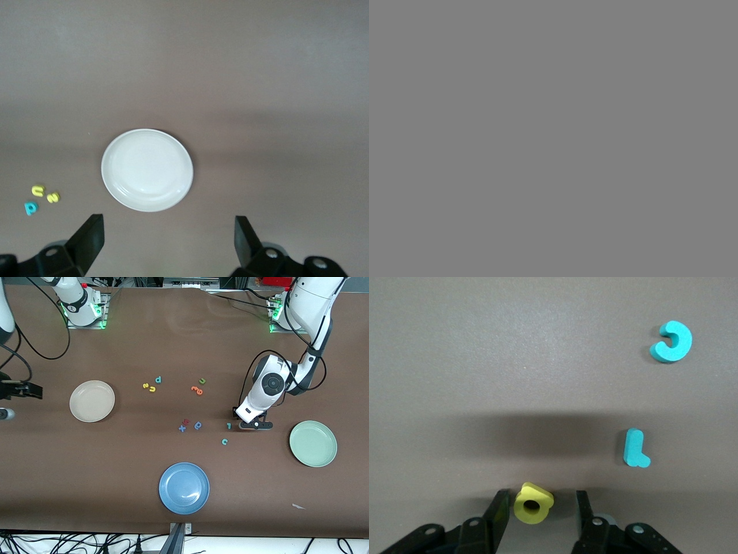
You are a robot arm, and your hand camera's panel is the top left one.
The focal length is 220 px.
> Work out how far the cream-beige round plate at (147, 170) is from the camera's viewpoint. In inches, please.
Approximately 20.1 inches.
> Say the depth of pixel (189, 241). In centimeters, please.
Approximately 57.8 centimeters.
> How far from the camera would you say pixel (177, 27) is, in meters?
Approximately 0.426 meters.
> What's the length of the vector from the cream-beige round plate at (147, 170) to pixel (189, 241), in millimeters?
Approximately 230 millimeters.
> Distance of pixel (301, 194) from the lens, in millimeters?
Approximately 541 millimeters.
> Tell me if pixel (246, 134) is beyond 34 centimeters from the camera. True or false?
True.
